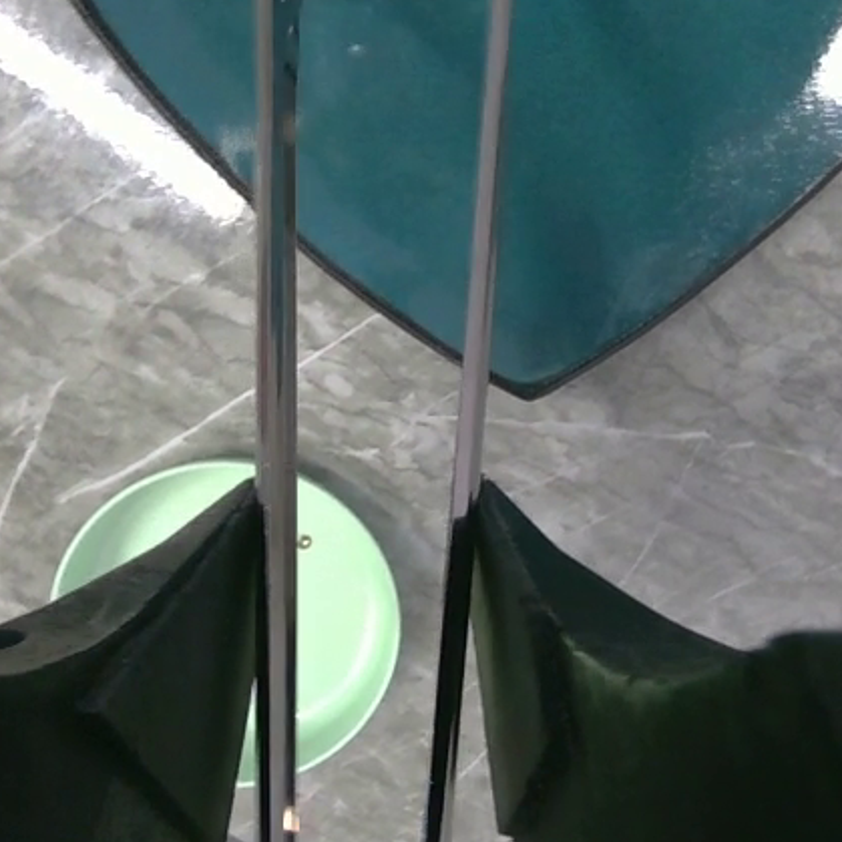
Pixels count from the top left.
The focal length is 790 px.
Prompt: What is the remaining forward travel for the fingers to reach the dark teal plate located at [704, 67]? No need to be exact.
Response: 11 cm

Prompt: Where does the dark teal plate located at [704, 67] sit, left or right, with respect to the gripper?
Response: right

